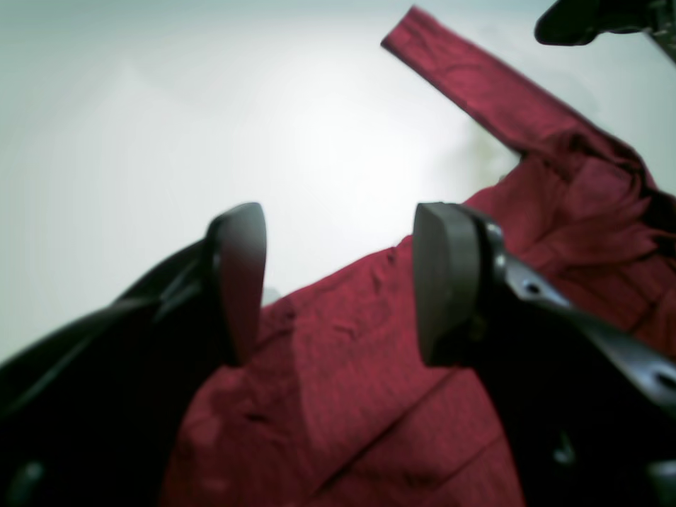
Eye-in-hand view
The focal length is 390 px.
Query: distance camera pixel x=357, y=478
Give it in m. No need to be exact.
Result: 0.20 m.
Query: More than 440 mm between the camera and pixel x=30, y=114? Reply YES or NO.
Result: NO.
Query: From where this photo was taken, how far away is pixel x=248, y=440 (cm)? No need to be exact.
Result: 19 cm.
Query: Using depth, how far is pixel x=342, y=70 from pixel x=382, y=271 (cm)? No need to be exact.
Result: 20 cm.
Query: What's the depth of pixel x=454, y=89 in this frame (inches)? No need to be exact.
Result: 15 in.
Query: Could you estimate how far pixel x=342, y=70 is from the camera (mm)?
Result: 345 mm.
